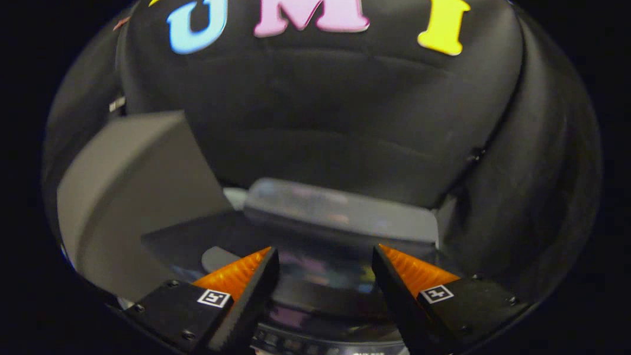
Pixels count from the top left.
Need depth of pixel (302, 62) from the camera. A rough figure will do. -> 519 millimeters from the camera.
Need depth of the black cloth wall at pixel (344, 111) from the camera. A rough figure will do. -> 648 millimeters from the camera.
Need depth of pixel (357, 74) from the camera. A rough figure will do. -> 525 millimeters from the camera.
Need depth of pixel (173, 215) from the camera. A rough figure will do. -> 229 millimeters from the camera.
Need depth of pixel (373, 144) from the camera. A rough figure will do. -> 744 millimeters from the camera.
